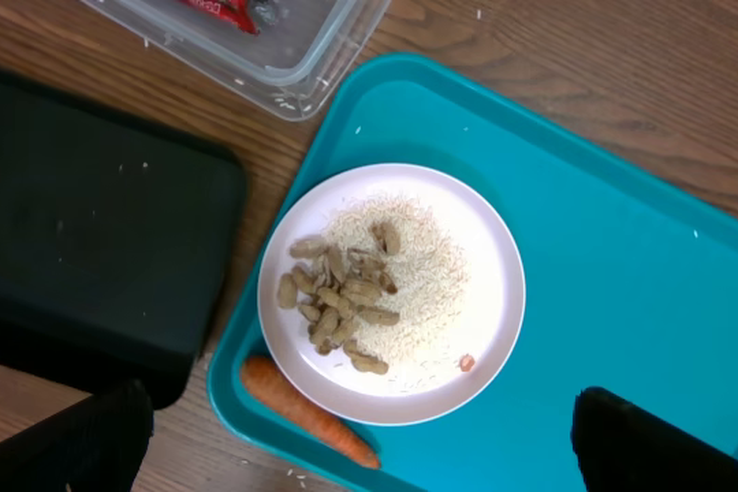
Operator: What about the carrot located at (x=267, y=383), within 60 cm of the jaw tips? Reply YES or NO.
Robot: YES.
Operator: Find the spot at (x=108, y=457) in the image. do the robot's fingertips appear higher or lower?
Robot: Higher.
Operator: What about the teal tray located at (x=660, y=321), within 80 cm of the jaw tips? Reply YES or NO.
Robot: YES.
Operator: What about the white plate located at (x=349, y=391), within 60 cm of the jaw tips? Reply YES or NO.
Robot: YES.
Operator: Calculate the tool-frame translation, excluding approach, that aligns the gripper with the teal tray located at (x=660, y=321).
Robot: Right by 22.5 cm, then down by 12.5 cm.
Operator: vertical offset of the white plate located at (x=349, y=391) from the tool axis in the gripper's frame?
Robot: Down by 17.1 cm.
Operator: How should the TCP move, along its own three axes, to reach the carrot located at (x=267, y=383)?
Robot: Left by 6.7 cm, then down by 15.1 cm, then forward by 16.7 cm.
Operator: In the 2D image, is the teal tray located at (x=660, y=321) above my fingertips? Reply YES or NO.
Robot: YES.
